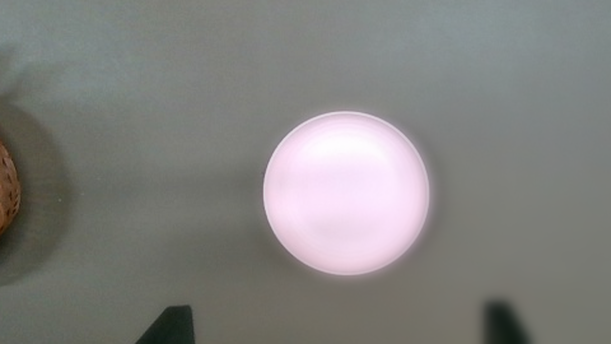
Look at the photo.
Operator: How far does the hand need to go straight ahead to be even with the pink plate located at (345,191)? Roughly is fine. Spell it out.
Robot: Forty-three centimetres
